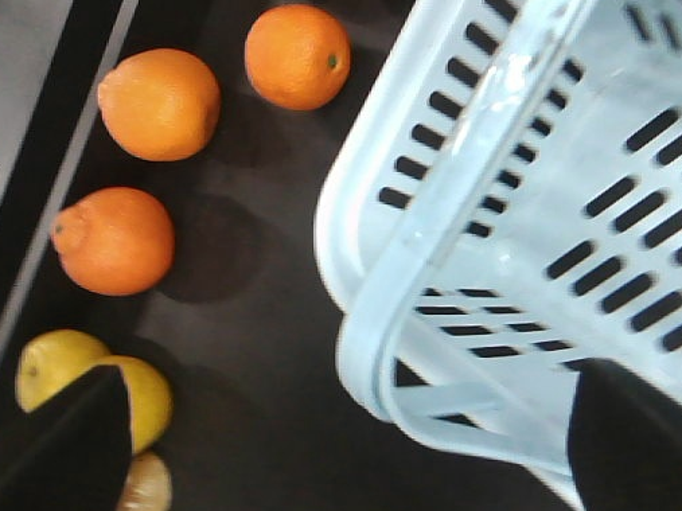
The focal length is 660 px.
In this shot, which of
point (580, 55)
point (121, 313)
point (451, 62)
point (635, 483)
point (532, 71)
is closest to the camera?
point (635, 483)

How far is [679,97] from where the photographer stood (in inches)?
13.77

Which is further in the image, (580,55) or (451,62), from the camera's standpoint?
(580,55)

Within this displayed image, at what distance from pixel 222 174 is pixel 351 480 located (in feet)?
0.889

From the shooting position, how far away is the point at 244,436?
0.514 metres

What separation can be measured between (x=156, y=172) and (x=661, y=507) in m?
0.589

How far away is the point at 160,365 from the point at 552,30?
504 mm

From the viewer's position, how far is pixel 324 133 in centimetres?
50.2

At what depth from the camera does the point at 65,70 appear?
641 mm

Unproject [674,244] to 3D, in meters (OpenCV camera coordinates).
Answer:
(0.172, -0.006, 0.344)

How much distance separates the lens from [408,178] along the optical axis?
1.019 ft

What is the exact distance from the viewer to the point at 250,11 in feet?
1.876

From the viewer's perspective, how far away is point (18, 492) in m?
0.083

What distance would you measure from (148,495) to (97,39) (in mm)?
421

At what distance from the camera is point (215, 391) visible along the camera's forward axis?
53.7 centimetres

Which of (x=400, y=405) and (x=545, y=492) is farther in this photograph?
(x=545, y=492)

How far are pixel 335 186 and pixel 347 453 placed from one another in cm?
22.8

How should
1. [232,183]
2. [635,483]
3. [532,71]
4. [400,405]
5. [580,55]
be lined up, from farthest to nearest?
[232,183] → [580,55] → [400,405] → [532,71] → [635,483]

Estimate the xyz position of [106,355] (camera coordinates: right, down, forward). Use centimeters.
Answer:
(-20.5, 8.8, 59.6)

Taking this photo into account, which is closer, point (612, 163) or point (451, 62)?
point (451, 62)

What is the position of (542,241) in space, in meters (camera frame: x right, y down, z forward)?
(0.117, -0.008, 0.386)

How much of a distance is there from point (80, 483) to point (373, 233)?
8.71 inches

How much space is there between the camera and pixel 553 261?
1.251 ft
